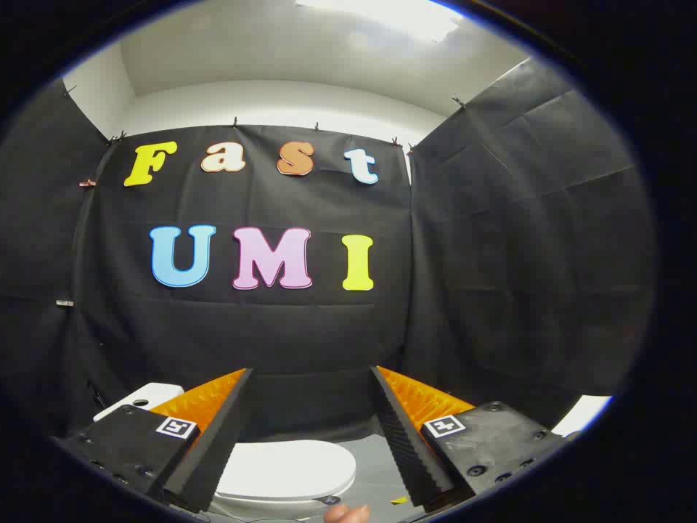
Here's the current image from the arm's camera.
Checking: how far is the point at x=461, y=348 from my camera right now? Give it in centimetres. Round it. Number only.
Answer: 92
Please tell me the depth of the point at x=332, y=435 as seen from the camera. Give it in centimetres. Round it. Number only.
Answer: 95
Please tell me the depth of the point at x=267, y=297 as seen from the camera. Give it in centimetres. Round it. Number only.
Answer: 95
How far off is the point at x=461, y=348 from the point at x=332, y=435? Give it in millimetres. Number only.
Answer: 857
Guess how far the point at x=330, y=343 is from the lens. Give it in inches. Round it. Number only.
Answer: 40
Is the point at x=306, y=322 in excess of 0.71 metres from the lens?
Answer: Yes
